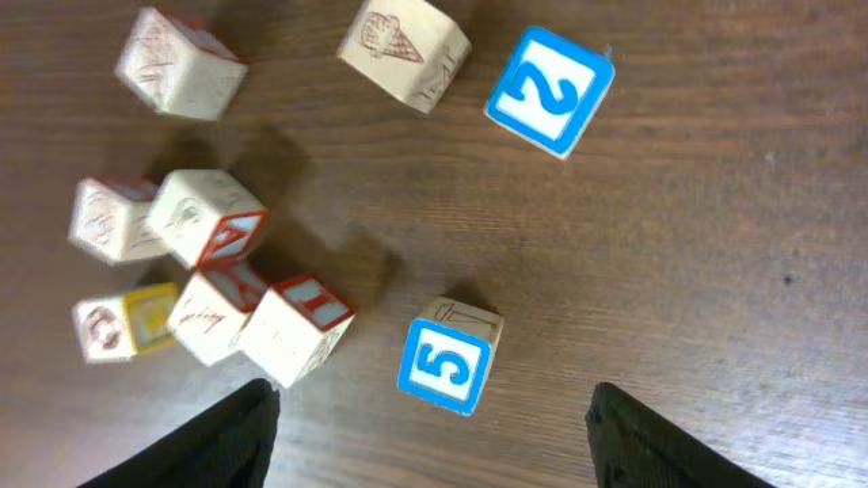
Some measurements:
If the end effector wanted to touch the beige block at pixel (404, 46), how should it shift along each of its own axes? left 9 mm; up 70 mm; forward 91 mm
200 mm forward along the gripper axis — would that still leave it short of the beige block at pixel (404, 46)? no
